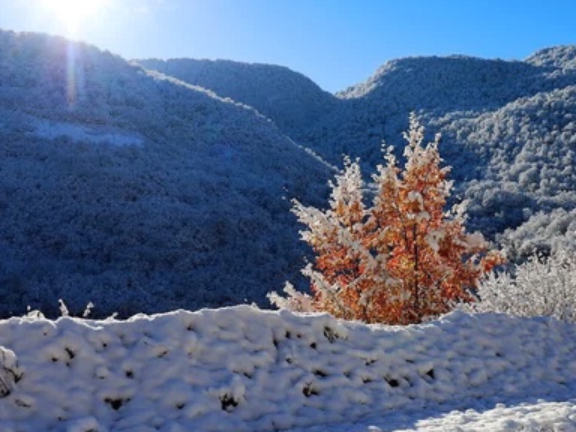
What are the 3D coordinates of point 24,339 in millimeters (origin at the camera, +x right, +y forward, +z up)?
(-2505, 6006, -1177)

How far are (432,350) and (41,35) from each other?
55.4 meters

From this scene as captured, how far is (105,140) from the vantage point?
3780 cm

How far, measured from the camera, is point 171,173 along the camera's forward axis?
35469 mm

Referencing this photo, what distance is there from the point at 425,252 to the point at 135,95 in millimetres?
39045

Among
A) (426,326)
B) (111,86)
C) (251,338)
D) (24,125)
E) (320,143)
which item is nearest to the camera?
(251,338)

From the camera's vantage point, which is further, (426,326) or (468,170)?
(468,170)

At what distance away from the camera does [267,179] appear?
3966 cm

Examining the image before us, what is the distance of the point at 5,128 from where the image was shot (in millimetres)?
35695

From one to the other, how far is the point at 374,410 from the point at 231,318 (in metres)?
1.79

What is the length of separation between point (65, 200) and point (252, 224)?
29.2 ft

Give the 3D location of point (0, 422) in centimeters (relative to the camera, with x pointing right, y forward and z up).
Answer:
(-234, 514, -168)

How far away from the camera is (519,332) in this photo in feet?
27.7

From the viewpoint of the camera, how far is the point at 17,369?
5.58 metres

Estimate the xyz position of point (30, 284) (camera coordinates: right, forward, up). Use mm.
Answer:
(-8616, 21127, -2284)

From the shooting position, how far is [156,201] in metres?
31.0

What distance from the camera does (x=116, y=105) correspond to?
45.3 m

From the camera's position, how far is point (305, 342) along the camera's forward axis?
712 centimetres

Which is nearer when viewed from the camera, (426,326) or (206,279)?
(426,326)

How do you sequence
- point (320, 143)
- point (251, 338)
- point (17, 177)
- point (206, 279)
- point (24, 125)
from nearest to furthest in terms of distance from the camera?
point (251, 338)
point (206, 279)
point (17, 177)
point (24, 125)
point (320, 143)

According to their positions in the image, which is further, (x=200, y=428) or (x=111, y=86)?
(x=111, y=86)

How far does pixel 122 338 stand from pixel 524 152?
4842 cm

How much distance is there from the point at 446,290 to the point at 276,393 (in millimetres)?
8477
